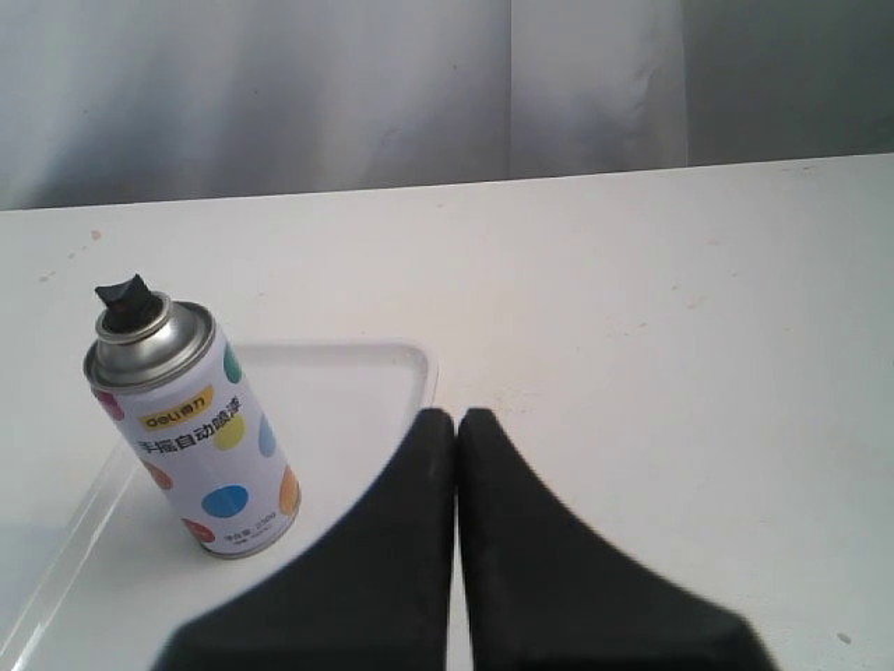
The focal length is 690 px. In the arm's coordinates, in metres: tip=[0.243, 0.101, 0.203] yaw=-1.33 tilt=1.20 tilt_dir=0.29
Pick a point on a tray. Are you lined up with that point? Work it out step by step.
Tray: at (129, 576)
Where the gripper would land, going straight down: below the image
Offset right in the image ≈ -0.197 m
Offset up in the image ≈ 0.113 m
Image right, in the arm's axes = (cos(yaw), sin(yaw)) = (cos(-1.33), sin(-1.33)) = (0.238, -0.971)
Image up, in the arm's axes = (-sin(yaw), cos(yaw)) = (0.971, 0.238)
Move = offset right * image right + offset up * image up = -0.197 * (0.238, -0.971) + 0.113 * (0.971, 0.238) = (0.063, 0.218) m
Target = tip + move = (0.243, 0.101) + (0.063, 0.218) = (0.306, 0.319) m
Length of the move = sqrt(0.063^2 + 0.218^2) = 0.227 m
Lined up (within 0.02 m)? 0.227 >= 0.02, so no
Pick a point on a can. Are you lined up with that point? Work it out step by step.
Can: at (162, 371)
Where the gripper would land, going straight down: below the image
Offset right in the image ≈ -0.134 m
Offset up in the image ≈ 0.135 m
Image right, in the arm's axes = (cos(yaw), sin(yaw)) = (cos(-1.33), sin(-1.33)) = (0.238, -0.971)
Image up, in the arm's axes = (-sin(yaw), cos(yaw)) = (0.971, 0.238)
Move = offset right * image right + offset up * image up = -0.134 * (0.238, -0.971) + 0.135 * (0.971, 0.238) = (0.099, 0.162) m
Target = tip + move = (0.243, 0.101) + (0.099, 0.162) = (0.342, 0.263) m
Length of the move = sqrt(0.099^2 + 0.162^2) = 0.190 m
Lined up (within 0.02 m)? 0.190 >= 0.02, so no
